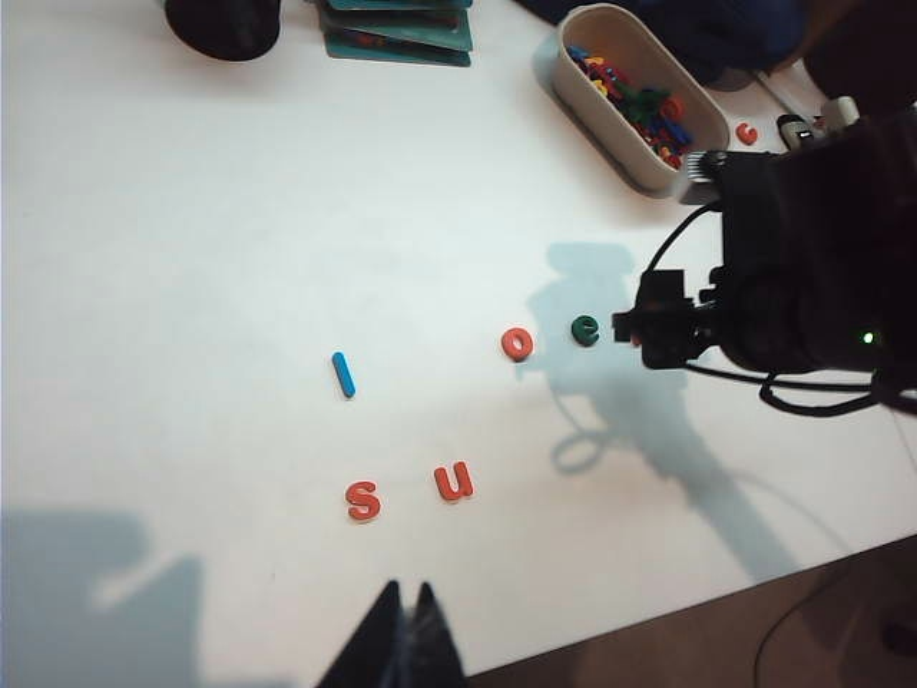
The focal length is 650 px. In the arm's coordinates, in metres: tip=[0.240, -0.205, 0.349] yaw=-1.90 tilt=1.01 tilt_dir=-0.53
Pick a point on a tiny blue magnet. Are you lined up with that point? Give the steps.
Tiny blue magnet: at (338, 361)
Where the gripper would land if it went straight down: (266, 655)
Gap right in the image ≈ 0.016 m
Gap up in the image ≈ 0.178 m
Image right, in the arm's axes = (cos(yaw), sin(yaw)) = (cos(-1.90), sin(-1.90)) = (-0.323, -0.946)
Image up, in the arm's axes = (-sin(yaw), cos(yaw)) = (0.946, -0.323)
Move = gap right * image right + gap up * image up = 0.016 * (-0.323, -0.946) + 0.178 * (0.946, -0.323) = (0.163, -0.073) m
New position = tip + move = (0.240, -0.205) + (0.163, -0.073) = (0.403, -0.278) m
Distance to move = sqrt(0.163^2 + (-0.073)^2) = 0.179 m
Lined up (within 0.02 m)? 0.179 >= 0.02, so no
